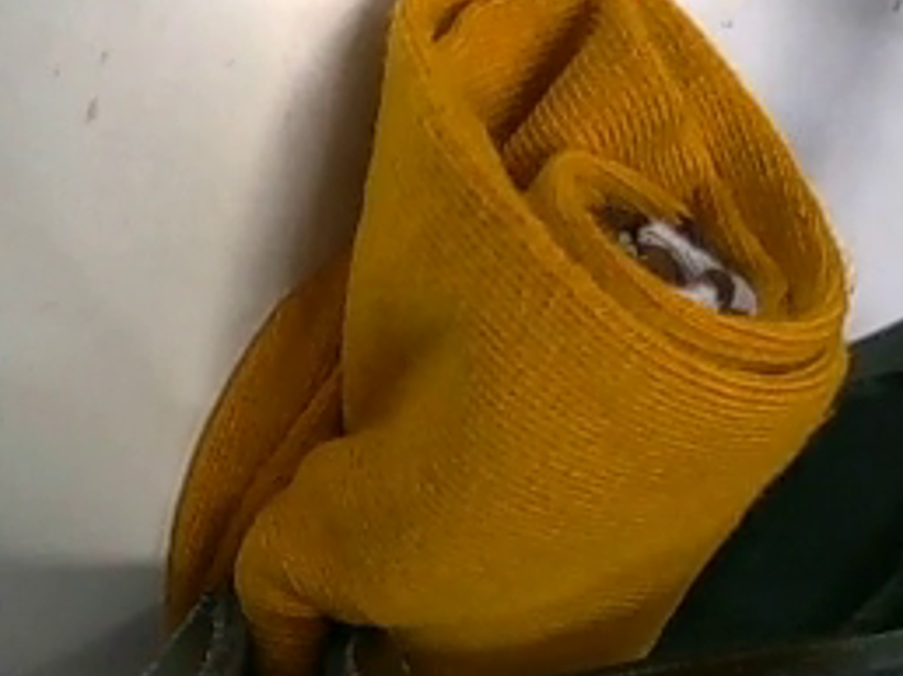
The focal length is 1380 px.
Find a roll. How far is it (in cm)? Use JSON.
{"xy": [582, 404], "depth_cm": 12.0}
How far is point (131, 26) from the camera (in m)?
0.113
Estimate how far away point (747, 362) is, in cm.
12.1
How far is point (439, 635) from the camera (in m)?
0.137
